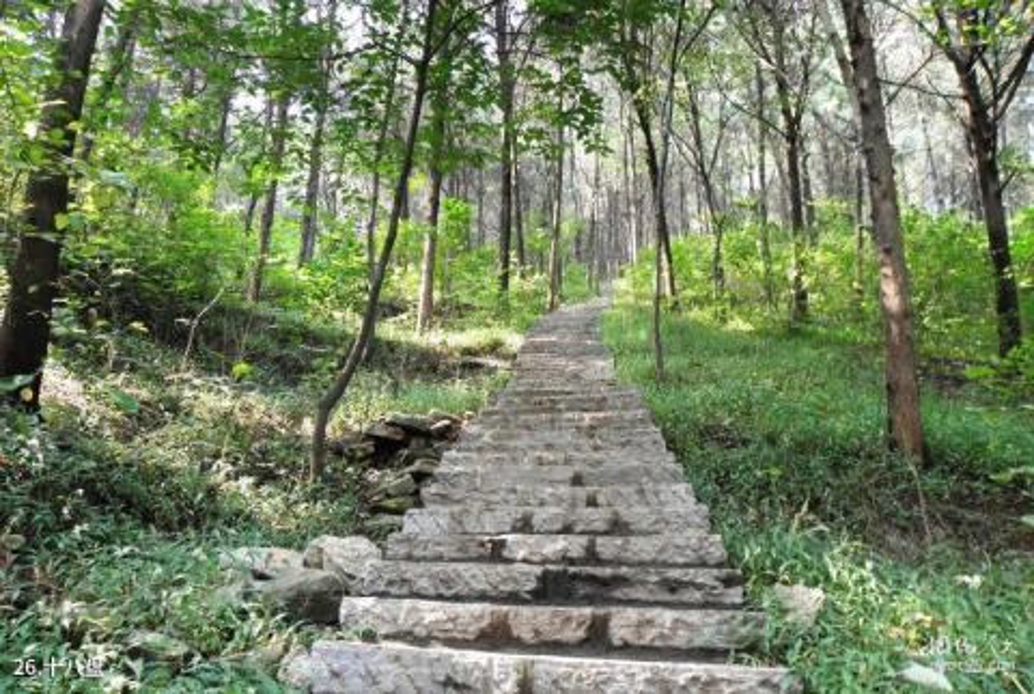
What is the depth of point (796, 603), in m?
3.359
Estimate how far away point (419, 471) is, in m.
5.926
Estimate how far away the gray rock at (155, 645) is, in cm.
298.0
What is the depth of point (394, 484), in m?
5.719
